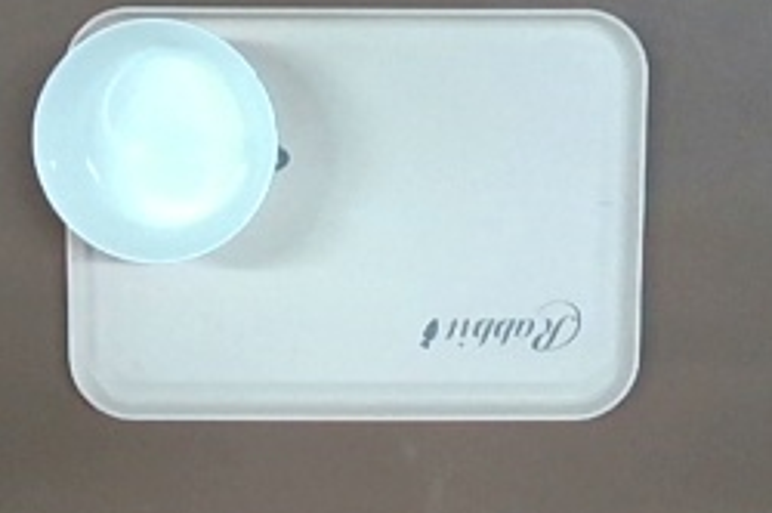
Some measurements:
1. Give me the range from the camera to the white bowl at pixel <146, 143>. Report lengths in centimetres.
~61.4 centimetres
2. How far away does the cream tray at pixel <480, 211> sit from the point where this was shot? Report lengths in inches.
~25.1 inches
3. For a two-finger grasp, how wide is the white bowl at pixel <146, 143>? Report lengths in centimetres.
~11.9 centimetres
